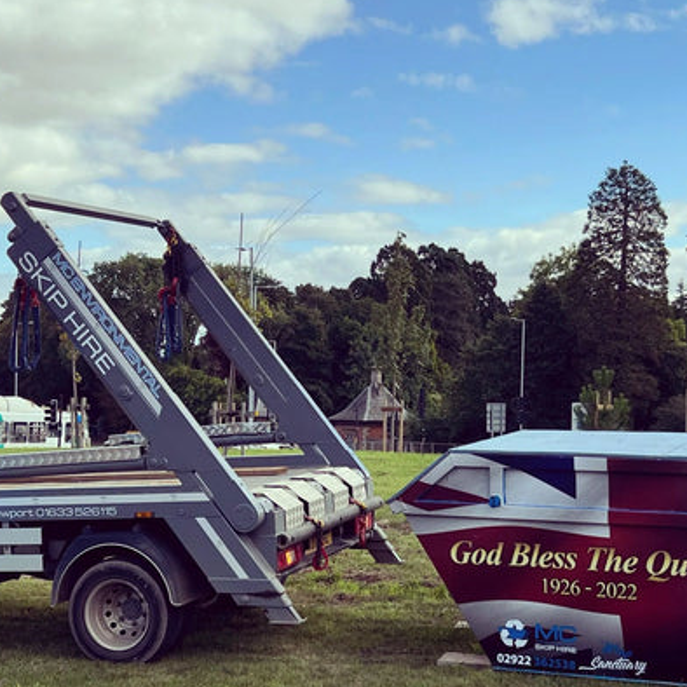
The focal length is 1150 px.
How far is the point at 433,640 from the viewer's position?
806 cm

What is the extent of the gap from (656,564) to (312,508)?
2377 millimetres

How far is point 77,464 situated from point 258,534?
5.15ft

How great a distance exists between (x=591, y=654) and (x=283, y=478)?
2719mm

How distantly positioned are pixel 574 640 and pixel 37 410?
51.1 meters

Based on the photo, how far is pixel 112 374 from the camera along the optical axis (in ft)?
24.4

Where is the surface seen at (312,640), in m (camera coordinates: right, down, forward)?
(-0.22, 2.12, 8.10)

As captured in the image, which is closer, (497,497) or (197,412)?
(497,497)

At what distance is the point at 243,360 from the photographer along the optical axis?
922 centimetres

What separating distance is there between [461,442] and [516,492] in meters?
56.1

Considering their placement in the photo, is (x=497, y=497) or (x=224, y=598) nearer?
(x=497, y=497)

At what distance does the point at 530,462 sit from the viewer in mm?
6777

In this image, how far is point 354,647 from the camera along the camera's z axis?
310 inches

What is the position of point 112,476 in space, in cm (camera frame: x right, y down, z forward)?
(-178, 103, 890)

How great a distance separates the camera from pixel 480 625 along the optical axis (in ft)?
23.1

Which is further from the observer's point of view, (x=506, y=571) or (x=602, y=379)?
(x=602, y=379)

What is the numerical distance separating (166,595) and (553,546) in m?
2.47

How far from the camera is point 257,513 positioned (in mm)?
6985

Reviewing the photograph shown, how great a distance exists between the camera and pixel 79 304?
24.8ft

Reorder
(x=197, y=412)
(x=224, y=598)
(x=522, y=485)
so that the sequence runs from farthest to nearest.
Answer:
(x=197, y=412)
(x=224, y=598)
(x=522, y=485)

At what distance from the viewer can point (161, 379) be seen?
736 centimetres

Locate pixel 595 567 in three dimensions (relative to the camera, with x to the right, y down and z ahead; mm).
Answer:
(1483, 1320, 6655)

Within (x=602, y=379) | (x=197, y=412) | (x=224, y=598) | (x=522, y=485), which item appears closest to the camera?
(x=522, y=485)
